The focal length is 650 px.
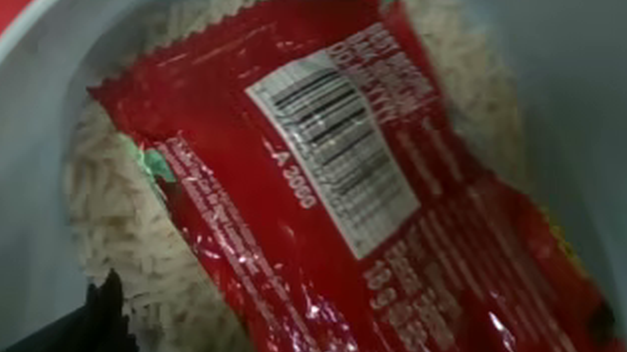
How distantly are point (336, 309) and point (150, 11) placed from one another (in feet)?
0.192

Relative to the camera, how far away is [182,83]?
10.2 cm

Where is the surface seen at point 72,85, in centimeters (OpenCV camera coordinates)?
(-3.9, -1.5, 11.3)

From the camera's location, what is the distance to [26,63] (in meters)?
0.087

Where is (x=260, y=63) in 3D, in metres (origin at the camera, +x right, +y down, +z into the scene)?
(-0.008, -0.018, 0.102)

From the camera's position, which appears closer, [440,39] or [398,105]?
[398,105]

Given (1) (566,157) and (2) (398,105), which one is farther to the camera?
(1) (566,157)

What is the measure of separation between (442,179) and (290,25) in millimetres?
36

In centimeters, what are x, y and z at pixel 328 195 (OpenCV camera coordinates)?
(0.3, 0.3, 10.1)

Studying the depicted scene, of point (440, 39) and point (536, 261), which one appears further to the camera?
point (440, 39)

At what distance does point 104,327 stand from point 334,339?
3.2 centimetres

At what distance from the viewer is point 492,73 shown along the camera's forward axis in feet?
0.465

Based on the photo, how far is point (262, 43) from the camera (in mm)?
103

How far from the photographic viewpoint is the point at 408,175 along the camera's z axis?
107 mm

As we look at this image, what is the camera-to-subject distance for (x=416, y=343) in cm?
10.4

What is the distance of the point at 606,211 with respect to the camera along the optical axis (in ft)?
0.405

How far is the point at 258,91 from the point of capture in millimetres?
101

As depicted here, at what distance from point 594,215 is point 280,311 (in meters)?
0.068

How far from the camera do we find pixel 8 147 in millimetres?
100

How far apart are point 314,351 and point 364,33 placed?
52mm

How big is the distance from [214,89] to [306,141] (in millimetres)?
16
